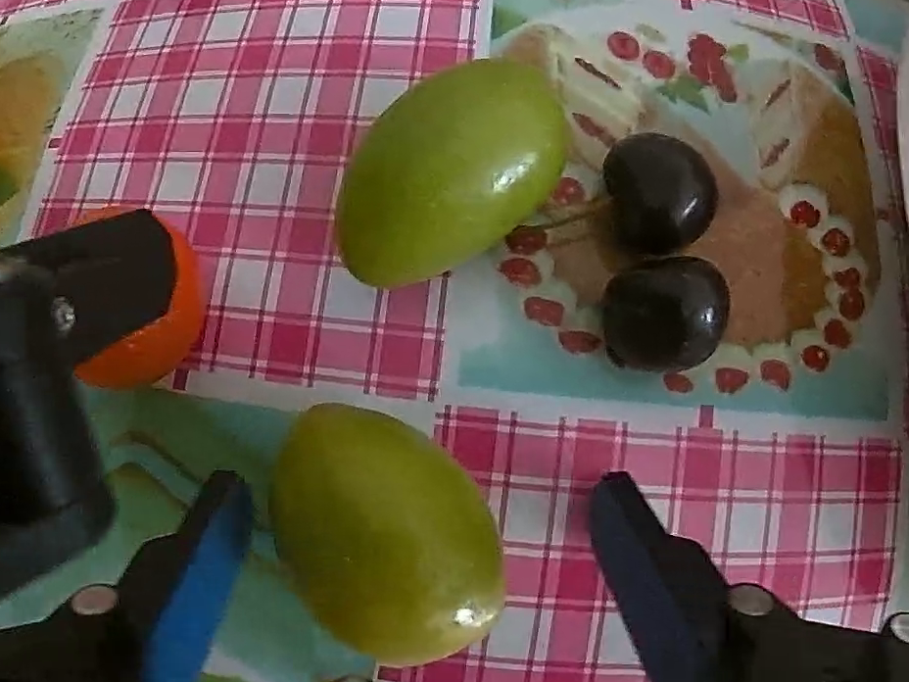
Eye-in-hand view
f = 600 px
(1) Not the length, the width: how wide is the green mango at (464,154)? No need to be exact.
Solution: about 0.03 m
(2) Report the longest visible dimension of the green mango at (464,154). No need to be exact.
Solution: about 0.05 m
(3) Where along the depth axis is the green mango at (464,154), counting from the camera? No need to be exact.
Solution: about 0.11 m
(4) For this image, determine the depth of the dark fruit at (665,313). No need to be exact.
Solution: about 0.11 m
